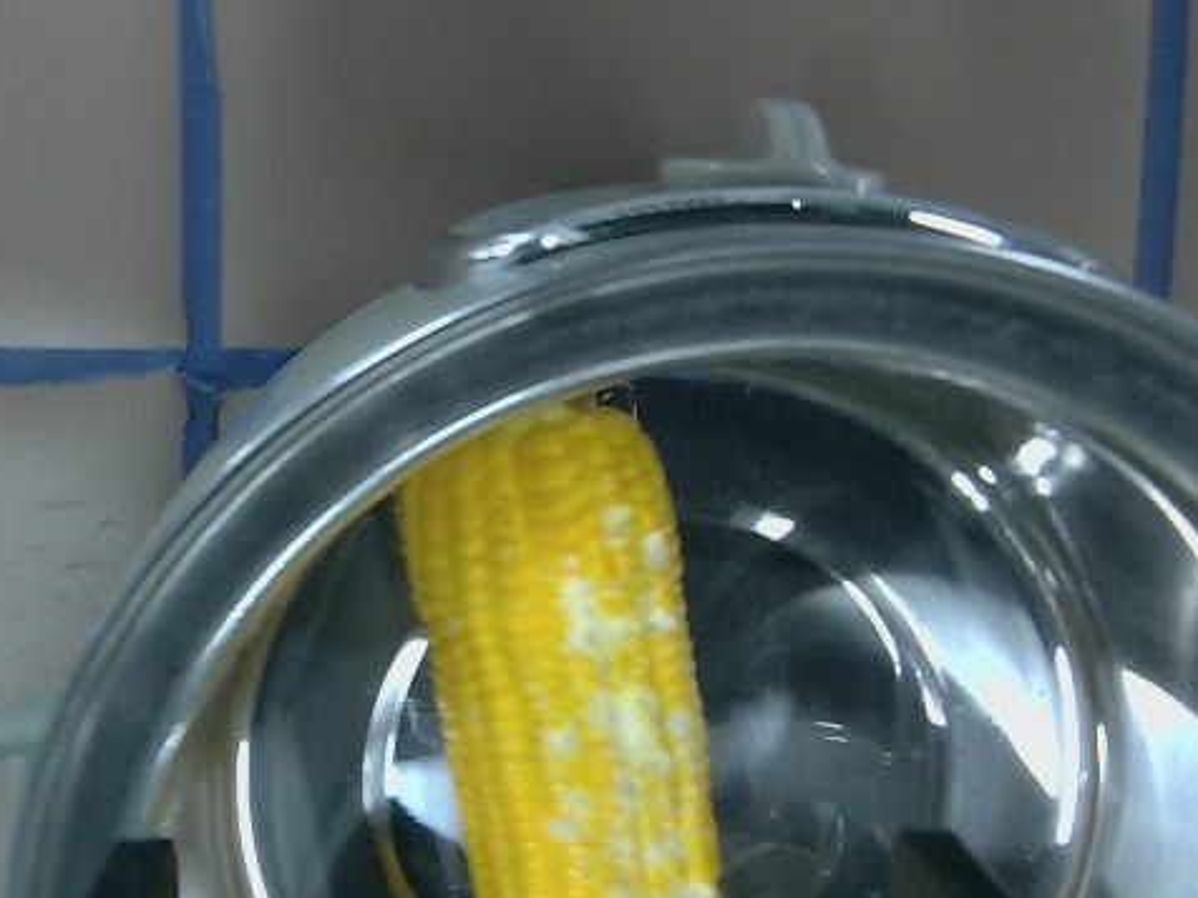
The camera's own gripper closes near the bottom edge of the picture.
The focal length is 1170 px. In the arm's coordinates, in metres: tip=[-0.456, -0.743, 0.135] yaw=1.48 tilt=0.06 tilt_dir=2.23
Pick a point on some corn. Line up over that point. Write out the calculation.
Corn: pixel (542, 547)
Going straight down, the gripper lands at: (493, 738)
Error right in the image ≈ 0.009 m
Error up in the image ≈ 0.037 m
Image right, in the arm's axes = (cos(yaw), sin(yaw)) = (cos(1.48), sin(1.48)) = (0.091, 0.996)
Image up, in the arm's axes = (-sin(yaw), cos(yaw)) = (-0.996, 0.091)
Move = error right · image right + error up · image up = 0.009 · (0.091, 0.996) + 0.037 · (-0.996, 0.091) = (-0.036, 0.012) m
Goal = tip + move = (-0.456, -0.743) + (-0.036, 0.012) = (-0.492, -0.731) m
Length of the move = √((-0.036)² + 0.012²) = 0.038 m
Lined up before moving (within 0.02 m)? 0.038 ≥ 0.02, so no
